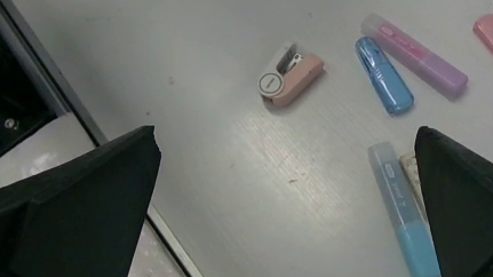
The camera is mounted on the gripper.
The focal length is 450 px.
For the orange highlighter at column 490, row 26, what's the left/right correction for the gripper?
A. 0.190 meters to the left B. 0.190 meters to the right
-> B
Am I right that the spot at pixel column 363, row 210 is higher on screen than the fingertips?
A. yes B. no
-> B
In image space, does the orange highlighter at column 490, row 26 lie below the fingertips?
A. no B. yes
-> A
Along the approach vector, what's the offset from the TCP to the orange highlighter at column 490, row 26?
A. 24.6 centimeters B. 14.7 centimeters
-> A
